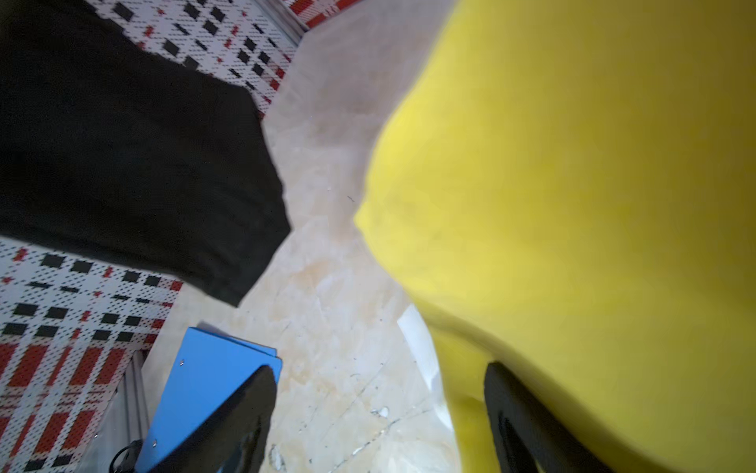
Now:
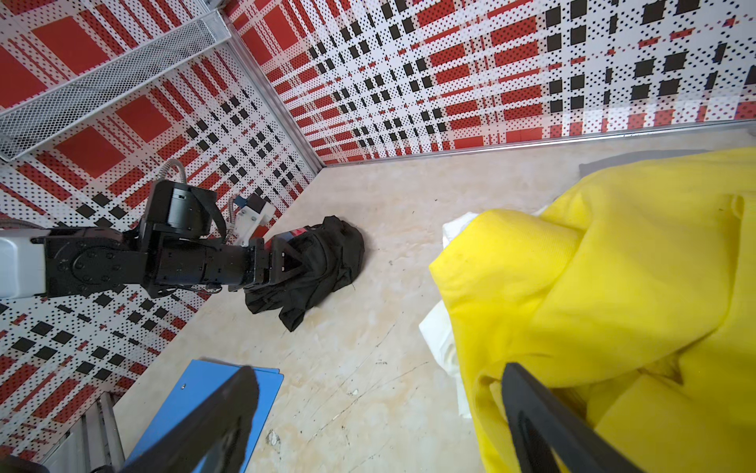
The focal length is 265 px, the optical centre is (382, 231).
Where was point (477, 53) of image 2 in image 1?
out of view
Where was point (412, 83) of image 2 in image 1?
out of view
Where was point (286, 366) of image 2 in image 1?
[284, 347]
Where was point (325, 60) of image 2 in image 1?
out of view
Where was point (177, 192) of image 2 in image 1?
moved
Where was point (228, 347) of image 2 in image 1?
[222, 310]
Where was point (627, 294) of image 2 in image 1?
out of view
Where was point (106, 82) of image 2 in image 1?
out of view
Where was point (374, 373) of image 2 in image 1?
[414, 382]
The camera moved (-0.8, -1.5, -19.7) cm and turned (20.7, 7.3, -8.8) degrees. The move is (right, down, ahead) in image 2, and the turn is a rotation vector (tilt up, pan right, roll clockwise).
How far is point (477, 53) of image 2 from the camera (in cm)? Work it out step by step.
Match in image 1: out of view, so can't triangulate
Estimated depth ~ 47.1 cm
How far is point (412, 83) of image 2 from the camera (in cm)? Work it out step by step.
Match in image 1: out of view, so can't triangulate
Estimated depth ~ 56.9 cm
